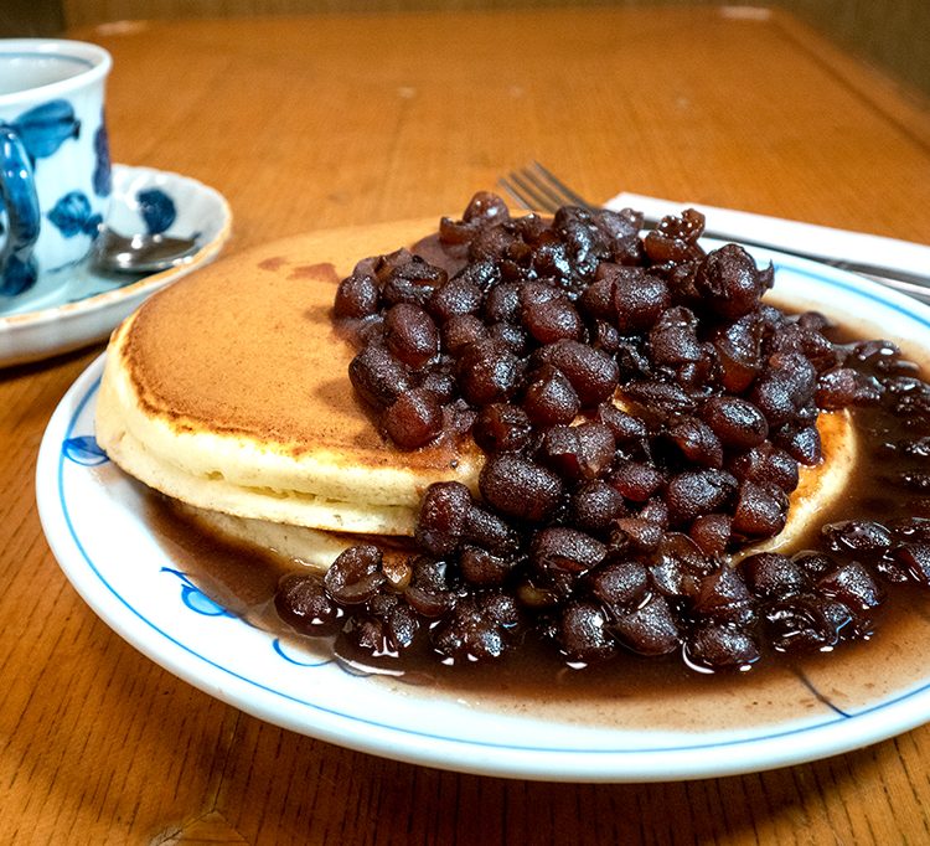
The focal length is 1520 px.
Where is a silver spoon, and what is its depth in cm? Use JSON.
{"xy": [140, 252], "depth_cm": 42.7}
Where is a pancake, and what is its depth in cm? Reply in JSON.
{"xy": [295, 411], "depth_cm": 30.6}
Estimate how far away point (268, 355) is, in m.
0.320
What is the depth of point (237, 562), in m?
0.304
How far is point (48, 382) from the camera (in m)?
0.387
